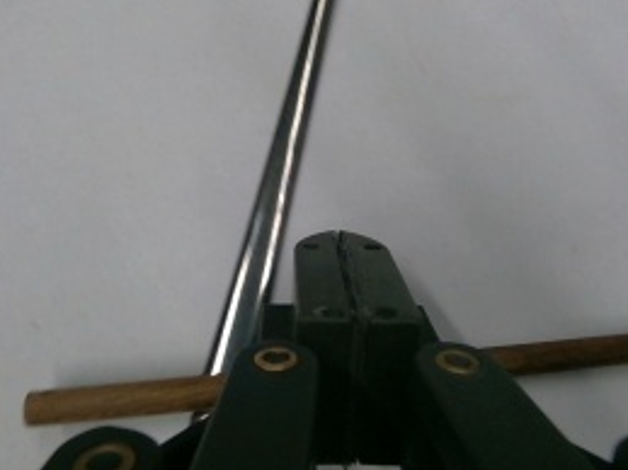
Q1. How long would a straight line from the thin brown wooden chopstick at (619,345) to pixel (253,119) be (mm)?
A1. I get 92 mm.

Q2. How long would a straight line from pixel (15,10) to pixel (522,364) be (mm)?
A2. I get 151 mm.

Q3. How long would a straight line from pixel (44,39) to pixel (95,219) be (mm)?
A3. I get 54 mm.

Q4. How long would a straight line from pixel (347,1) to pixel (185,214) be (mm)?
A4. I get 69 mm.

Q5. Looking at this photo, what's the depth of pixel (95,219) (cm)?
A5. 12 cm, roughly.

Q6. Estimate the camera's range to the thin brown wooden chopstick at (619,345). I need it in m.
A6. Depth: 0.11 m.

